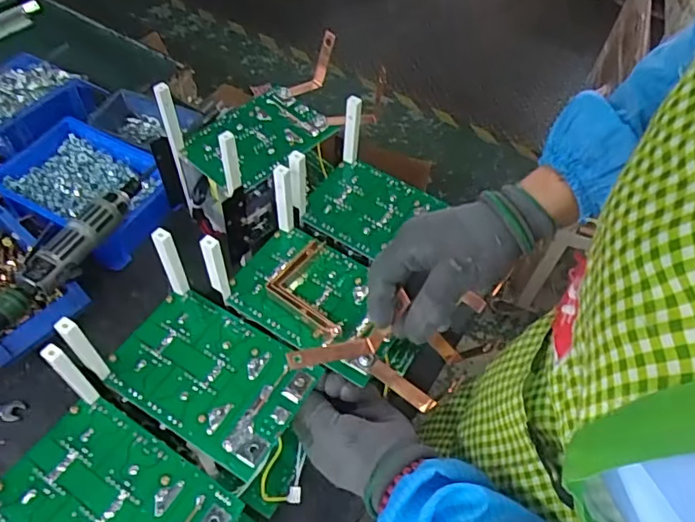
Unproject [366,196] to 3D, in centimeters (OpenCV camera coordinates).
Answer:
(2.1, -7.1, 58.9)

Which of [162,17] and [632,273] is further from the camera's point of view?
[162,17]

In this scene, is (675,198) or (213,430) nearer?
(675,198)

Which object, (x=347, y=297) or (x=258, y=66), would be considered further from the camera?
(x=258, y=66)

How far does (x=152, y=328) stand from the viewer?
0.484 meters

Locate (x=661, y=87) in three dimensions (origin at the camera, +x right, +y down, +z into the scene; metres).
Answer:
(0.211, -0.116, 0.359)

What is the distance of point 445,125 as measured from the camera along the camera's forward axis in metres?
1.909

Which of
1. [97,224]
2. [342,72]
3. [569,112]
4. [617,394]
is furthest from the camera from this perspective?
[342,72]

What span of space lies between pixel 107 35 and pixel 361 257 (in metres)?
0.682

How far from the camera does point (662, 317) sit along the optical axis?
19.3 centimetres

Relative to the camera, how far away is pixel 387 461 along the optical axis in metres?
0.405

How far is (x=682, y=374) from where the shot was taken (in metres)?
0.180

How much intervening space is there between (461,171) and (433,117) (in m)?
0.254

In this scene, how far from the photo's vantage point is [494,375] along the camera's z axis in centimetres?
45.5

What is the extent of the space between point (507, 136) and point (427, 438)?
154.3 centimetres

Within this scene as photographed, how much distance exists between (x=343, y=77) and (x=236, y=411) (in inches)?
68.27

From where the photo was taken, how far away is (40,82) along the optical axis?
0.748 metres

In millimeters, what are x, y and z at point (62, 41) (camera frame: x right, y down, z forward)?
(-482, -371, 902)

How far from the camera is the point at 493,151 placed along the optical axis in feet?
6.061

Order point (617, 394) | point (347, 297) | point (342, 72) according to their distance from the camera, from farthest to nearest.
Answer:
point (342, 72) → point (347, 297) → point (617, 394)

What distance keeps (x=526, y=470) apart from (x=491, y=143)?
162.8cm

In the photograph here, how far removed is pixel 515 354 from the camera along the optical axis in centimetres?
44.0

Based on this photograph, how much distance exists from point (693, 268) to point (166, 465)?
1.265ft
